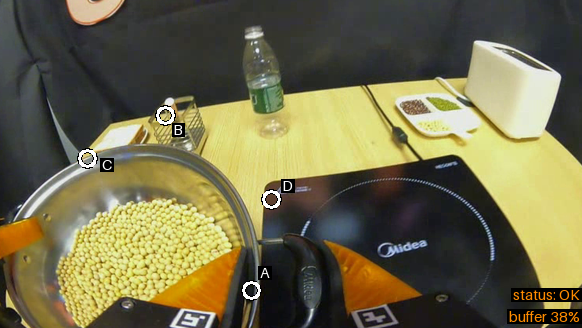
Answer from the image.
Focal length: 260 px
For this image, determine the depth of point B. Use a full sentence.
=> The z-distance from the camera to point B is 45.1 centimetres.
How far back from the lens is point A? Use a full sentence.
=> Point A is at a depth of 12.0 centimetres.
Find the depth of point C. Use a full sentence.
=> The camera's distance to point C comes out to 20.8 centimetres.
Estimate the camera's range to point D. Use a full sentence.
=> From the viewpoint of this photo, point D is 29.9 centimetres away.
